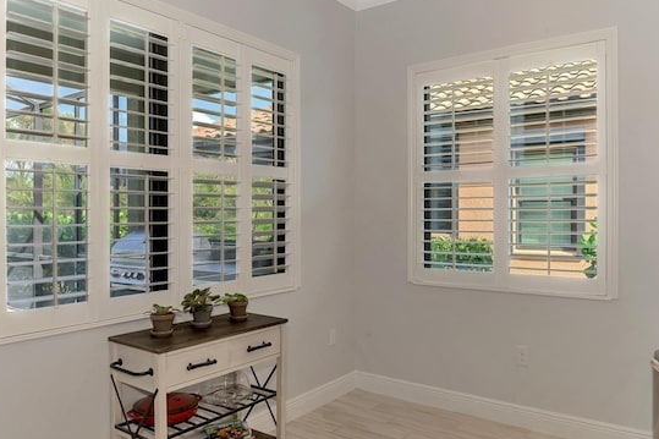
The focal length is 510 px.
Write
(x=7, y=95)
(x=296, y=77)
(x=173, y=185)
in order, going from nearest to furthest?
(x=7, y=95) → (x=173, y=185) → (x=296, y=77)

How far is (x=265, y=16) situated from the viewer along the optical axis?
3.21 meters

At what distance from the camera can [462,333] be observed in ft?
11.6

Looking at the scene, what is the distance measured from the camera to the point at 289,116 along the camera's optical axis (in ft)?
11.1

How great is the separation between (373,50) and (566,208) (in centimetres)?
186

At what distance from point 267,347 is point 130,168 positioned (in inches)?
44.7

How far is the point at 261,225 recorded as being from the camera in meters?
3.19

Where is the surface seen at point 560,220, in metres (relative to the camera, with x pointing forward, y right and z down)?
(3.09, 1.41, 0.01)

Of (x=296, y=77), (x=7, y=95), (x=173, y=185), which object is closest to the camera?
(x=7, y=95)

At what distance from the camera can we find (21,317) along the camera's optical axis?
6.73 ft

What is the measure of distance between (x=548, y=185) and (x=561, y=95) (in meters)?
0.55

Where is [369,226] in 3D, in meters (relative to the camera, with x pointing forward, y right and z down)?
(3.96, 0.31, 0.06)

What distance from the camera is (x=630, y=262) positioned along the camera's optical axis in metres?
2.91

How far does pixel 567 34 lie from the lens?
121 inches

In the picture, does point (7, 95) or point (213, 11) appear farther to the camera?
point (213, 11)

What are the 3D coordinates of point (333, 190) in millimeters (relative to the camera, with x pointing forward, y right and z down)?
(3798, 28, -219)

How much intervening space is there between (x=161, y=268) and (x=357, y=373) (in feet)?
6.67

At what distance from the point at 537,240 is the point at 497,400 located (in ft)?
3.62

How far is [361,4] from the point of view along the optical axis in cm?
395

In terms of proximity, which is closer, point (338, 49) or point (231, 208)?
point (231, 208)

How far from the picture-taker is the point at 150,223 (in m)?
2.51

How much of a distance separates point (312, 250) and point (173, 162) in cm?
129

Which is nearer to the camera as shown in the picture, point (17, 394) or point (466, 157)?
point (17, 394)
